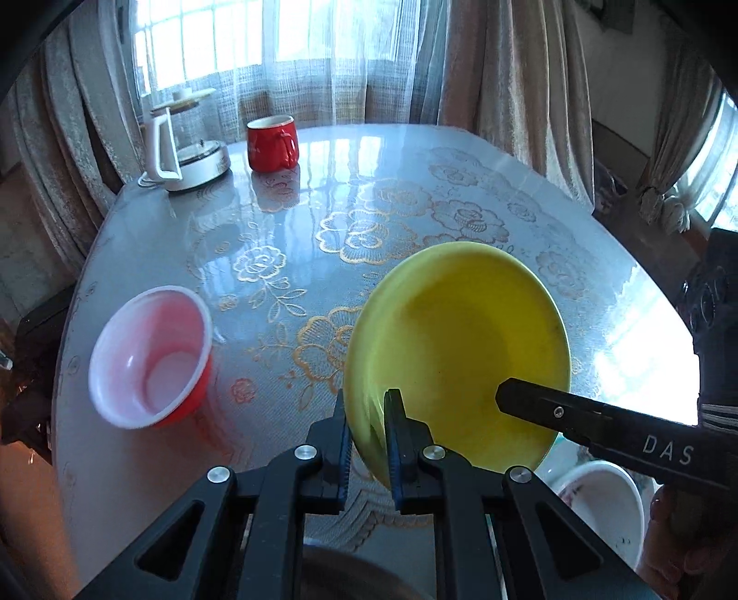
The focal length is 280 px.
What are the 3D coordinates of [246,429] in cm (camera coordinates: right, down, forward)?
(-8.7, 7.9, 18.0)

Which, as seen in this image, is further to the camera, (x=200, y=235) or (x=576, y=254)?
(x=576, y=254)

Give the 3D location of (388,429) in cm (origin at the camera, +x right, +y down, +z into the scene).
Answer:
(0.7, 3.6, 8.9)

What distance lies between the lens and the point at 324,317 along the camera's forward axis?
243 mm

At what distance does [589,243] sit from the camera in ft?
1.239

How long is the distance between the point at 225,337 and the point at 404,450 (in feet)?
0.657

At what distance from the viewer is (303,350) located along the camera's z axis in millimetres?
223

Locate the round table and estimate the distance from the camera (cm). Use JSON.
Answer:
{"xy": [461, 194], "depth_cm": 40.4}

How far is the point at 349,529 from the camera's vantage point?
0.480 feet

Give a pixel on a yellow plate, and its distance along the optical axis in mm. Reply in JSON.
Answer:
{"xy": [457, 341], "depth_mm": 143}

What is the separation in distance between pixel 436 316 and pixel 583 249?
1.373 feet

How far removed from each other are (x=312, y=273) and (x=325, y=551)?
241 millimetres

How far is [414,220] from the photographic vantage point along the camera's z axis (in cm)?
34.3

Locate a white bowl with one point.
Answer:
[604,503]

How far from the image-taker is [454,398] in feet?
0.466

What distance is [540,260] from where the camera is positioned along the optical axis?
1.064ft

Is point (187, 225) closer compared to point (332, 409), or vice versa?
point (332, 409)

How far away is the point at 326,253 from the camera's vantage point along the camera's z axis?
0.292 metres

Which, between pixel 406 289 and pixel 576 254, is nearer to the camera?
pixel 406 289

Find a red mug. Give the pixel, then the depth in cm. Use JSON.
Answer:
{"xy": [271, 143], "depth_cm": 35.7}

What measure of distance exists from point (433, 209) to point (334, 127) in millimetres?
434
